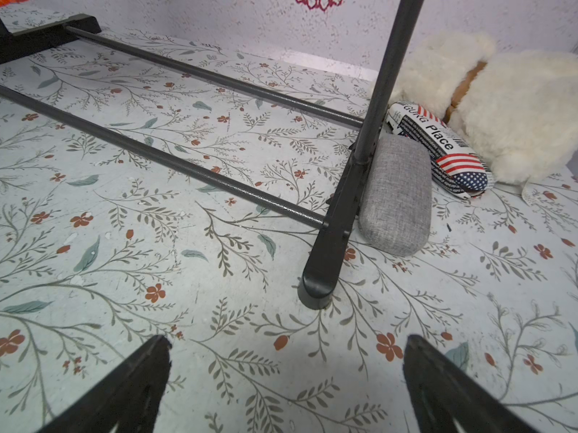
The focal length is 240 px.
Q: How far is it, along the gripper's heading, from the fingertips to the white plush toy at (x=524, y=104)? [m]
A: 0.221 meters
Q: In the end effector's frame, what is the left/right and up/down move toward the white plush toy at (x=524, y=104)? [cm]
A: right: 25.4 centimeters, then up: 6.8 centimeters
